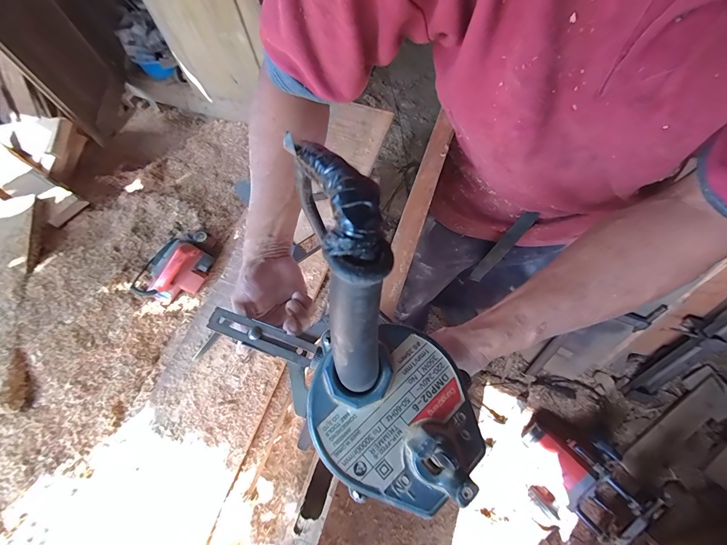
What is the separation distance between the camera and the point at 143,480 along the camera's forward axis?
64.0cm

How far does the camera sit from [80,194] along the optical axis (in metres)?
1.21

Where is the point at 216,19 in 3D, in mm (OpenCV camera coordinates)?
(-485, -834, 1051)

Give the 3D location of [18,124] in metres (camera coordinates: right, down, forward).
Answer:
(-1.561, -0.670, 1.443)

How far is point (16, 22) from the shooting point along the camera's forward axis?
105.4cm

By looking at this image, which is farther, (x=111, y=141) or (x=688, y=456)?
(x=111, y=141)

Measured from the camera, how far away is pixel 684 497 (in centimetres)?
108.3

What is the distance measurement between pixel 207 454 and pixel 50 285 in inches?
31.21

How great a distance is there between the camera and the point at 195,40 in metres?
1.08

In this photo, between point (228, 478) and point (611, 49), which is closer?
point (611, 49)

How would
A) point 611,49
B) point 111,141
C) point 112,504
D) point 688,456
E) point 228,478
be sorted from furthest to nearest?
point 111,141 → point 688,456 → point 112,504 → point 228,478 → point 611,49

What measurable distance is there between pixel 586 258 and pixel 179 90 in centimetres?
176.1

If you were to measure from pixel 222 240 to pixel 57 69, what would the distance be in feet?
2.94

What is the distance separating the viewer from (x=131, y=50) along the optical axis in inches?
54.45

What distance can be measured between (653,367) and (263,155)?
1.40 metres

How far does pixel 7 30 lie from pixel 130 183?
1.754ft

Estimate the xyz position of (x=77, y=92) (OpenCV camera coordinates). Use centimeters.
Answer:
(-113.0, -71.2, 125.9)

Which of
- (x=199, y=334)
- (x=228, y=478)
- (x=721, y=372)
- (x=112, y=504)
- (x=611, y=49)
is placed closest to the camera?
(x=611, y=49)

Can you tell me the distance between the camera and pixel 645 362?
1152 mm

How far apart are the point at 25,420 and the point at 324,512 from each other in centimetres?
108.1

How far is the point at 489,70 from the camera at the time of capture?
249mm

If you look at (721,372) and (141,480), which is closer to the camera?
(141,480)

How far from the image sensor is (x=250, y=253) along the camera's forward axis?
0.39 metres
